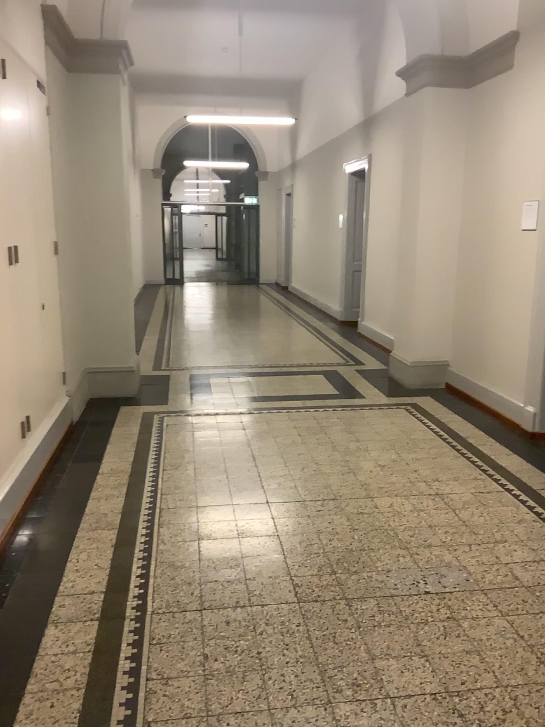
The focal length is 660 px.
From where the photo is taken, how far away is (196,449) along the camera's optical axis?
451 cm

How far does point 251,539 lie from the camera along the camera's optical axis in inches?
129

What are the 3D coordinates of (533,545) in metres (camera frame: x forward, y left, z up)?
(3.22, -1.28, -0.89)

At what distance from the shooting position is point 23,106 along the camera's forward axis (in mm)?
3827

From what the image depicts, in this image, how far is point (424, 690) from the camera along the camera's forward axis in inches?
87.6

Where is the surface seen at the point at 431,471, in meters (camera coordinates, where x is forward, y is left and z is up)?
(4.19, -1.01, -0.69)

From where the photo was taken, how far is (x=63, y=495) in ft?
12.3

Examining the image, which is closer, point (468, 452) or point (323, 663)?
point (323, 663)

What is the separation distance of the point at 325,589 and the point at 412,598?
365 mm

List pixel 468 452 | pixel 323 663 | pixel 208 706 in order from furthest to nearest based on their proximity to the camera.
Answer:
1. pixel 468 452
2. pixel 323 663
3. pixel 208 706

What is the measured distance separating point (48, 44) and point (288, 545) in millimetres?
3871

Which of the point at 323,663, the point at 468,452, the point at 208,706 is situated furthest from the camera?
the point at 468,452

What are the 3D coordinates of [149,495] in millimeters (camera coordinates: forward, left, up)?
(3777, 701, -757)

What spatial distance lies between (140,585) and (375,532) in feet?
3.97

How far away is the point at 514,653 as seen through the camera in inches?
95.0

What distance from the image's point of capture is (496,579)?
292 cm

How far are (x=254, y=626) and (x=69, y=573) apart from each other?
92cm

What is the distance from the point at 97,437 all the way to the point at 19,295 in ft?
4.61

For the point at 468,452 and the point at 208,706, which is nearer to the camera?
the point at 208,706

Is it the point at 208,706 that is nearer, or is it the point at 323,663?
the point at 208,706

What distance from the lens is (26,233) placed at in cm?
382

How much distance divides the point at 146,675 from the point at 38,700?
1.16ft

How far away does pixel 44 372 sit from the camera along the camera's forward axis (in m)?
4.41
